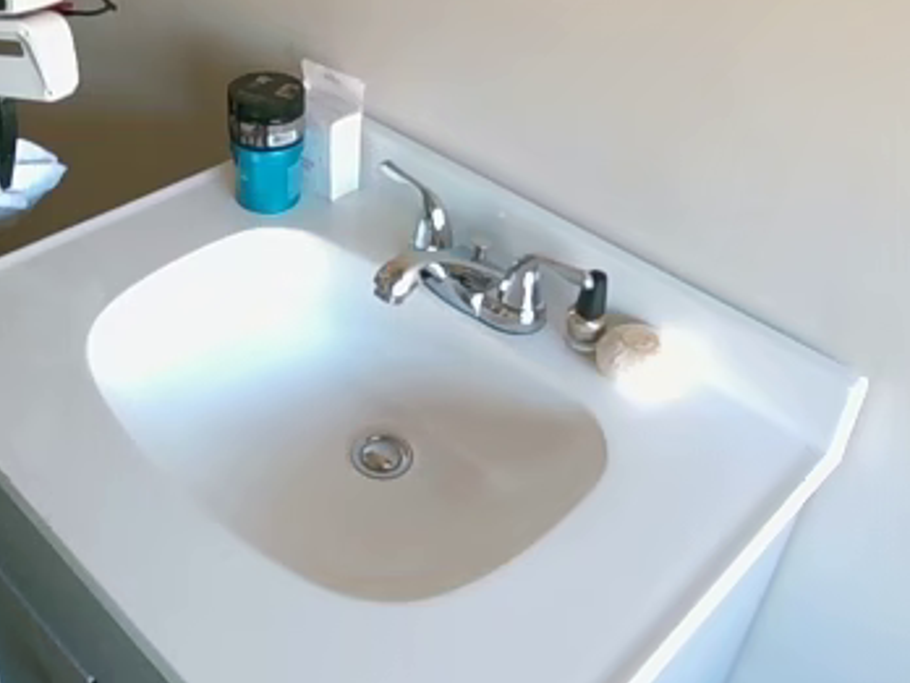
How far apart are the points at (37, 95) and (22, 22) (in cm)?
6.6
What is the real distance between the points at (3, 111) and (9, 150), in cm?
4.2
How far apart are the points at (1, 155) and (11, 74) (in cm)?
9.2
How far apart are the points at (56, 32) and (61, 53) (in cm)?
1.8
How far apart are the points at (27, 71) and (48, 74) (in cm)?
2.5
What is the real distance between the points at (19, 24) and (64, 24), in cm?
4.3
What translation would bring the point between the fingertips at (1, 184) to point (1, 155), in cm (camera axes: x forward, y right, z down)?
-2.6, 0.9, -2.6
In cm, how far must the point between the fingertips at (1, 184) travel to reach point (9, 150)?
3.9
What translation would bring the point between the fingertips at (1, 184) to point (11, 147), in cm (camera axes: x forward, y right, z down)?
-1.6, 1.5, -3.4
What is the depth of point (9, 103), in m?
0.959
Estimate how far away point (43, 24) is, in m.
0.895
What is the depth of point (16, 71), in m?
0.916
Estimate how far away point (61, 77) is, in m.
0.910
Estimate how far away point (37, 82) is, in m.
0.909
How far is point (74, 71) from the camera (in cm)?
92.5
